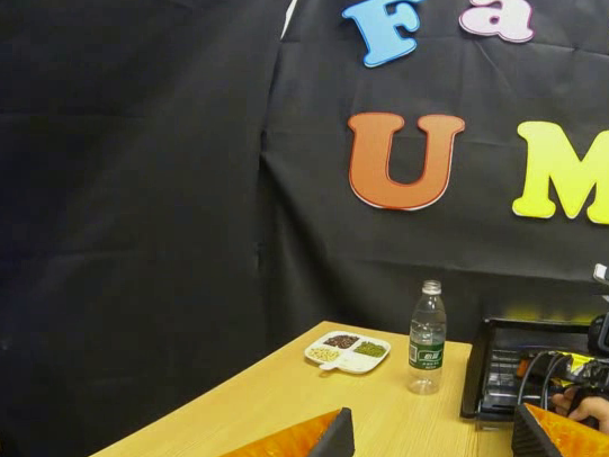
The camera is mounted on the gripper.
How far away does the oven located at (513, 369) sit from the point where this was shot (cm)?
38.1 cm or so.
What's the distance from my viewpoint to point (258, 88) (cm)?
Depth: 92.0 cm.
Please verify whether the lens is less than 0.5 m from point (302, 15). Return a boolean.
false
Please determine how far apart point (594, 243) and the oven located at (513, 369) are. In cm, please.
About 52.2 cm.
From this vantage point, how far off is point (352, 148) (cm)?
Roughly 93.6 cm from the viewpoint.
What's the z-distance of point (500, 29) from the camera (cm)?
It's roughly 77.6 cm from the lens.
